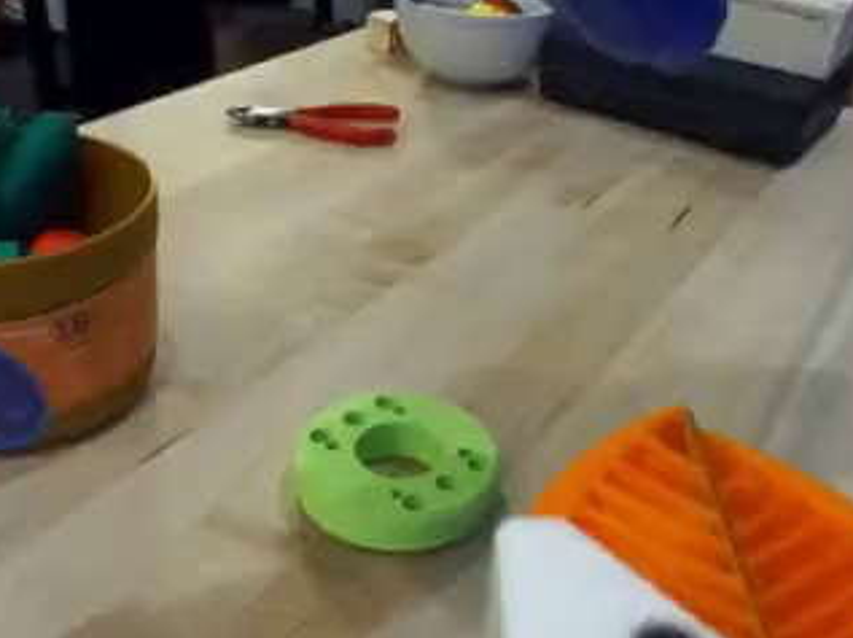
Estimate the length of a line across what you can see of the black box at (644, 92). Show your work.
Actual size ≈ 24.7 cm
Opposite edges: (539, 79), (835, 117)
Size in pixels = √((835 - 539)² + (117 - 79)²) = 298 px
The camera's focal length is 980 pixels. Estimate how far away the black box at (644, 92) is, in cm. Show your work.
Depth = focal length × actual size / size in pixels = 980 × 24.7 / 298 = 81.2 cm
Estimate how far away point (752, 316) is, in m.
0.577
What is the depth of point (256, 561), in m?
0.386
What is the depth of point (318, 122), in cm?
75.0
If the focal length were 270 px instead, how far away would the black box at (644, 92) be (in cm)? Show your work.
Depth = focal length × actual size / size in pixels = 270 × 24.7 / 298 = 22.4 cm
